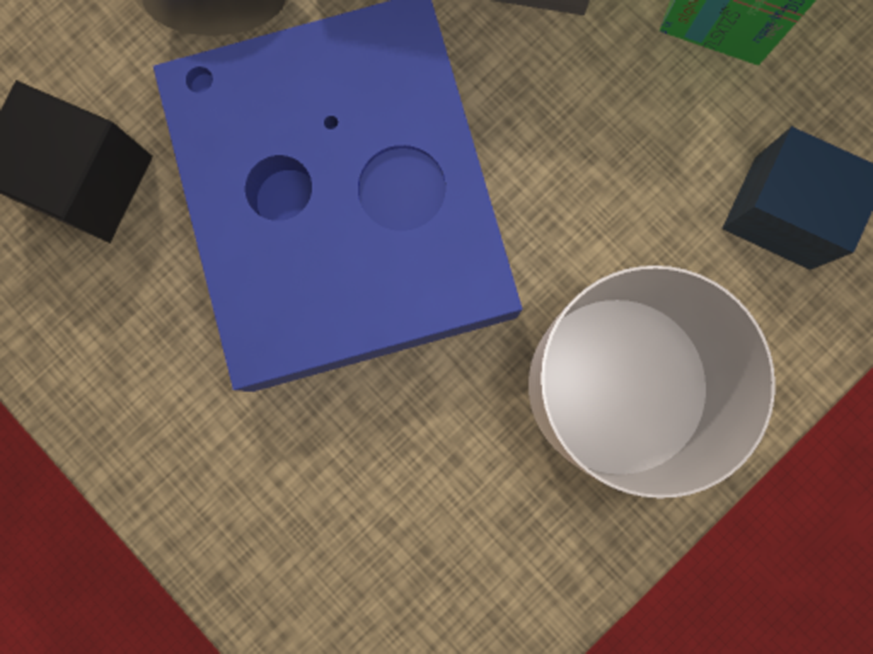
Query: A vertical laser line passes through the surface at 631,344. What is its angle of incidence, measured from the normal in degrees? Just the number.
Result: 0
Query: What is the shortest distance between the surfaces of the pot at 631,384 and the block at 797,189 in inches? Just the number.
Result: 2.3
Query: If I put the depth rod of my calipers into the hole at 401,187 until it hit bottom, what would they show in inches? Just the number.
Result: 0.2
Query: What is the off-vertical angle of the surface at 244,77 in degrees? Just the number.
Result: 90
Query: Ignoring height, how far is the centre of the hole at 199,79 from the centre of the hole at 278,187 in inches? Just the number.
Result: 3.0
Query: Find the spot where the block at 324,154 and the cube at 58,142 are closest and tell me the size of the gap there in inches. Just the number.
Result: 0.9
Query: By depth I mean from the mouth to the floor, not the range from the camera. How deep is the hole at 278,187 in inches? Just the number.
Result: 1.0
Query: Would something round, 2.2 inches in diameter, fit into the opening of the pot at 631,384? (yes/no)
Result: yes
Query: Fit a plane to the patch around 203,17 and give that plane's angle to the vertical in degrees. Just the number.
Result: 0
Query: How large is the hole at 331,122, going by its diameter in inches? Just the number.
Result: 0.3
